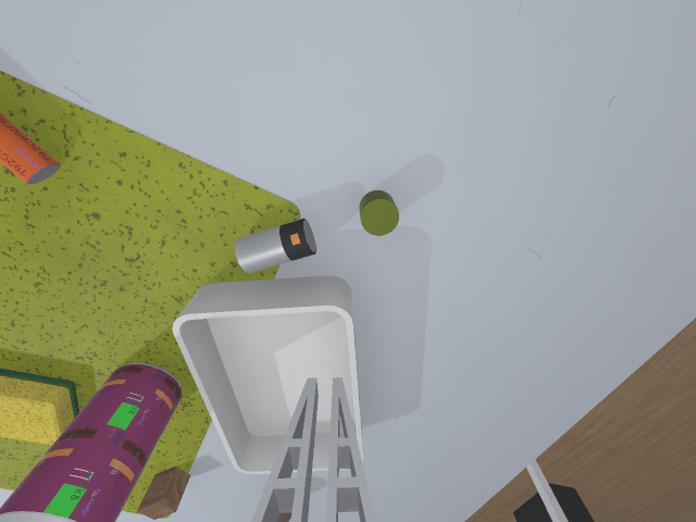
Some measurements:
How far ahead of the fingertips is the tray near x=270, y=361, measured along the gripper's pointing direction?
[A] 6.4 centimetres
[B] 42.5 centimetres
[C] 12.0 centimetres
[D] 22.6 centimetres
C
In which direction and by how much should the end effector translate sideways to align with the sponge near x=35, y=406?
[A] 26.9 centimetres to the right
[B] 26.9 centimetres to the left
B
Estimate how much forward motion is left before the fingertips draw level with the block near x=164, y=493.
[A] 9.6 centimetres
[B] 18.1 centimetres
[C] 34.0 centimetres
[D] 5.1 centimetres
A
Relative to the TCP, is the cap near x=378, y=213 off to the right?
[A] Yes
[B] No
A
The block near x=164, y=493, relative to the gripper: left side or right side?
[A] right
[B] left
B
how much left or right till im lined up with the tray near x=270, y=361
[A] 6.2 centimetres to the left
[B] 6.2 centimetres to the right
A
